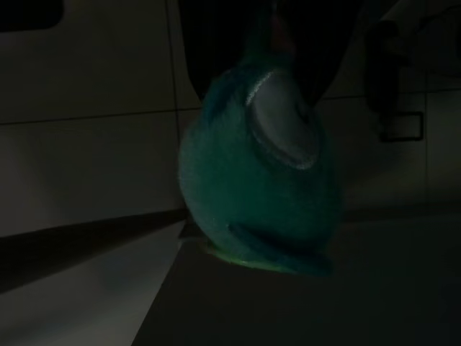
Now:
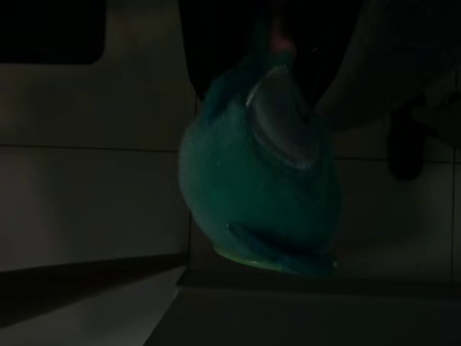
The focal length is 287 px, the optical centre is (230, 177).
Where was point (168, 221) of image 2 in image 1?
[161, 181]
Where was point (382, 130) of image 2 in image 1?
[357, 67]
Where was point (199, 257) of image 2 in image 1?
hidden
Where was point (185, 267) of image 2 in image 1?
[184, 222]
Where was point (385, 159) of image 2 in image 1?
[362, 95]
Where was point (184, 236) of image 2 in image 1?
[178, 193]
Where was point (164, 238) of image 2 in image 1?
[160, 198]
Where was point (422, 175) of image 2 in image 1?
[397, 107]
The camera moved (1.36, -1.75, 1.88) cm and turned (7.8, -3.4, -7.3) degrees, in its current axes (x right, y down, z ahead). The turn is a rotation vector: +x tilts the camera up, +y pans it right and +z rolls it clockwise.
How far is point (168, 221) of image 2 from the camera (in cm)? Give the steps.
Same point in image 1: (161, 181)
Lens distortion: small
Corrected for the turn = (161, 181) rotated by (-7.8, 3.4, 7.3) degrees = (176, 212)
Disparity in y = 212 - 221 = -9 px, too small to triangulate
Estimated depth ≈ 63.3 cm
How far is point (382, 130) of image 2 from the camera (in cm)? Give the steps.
Same point in image 1: (357, 67)
Lens distortion: small
Corrected for the turn = (357, 67) rotated by (-7.8, 3.4, 7.3) degrees = (383, 125)
Disparity in y = 125 - 130 = -5 px, too small to triangulate
Estimated depth ≈ 61.9 cm
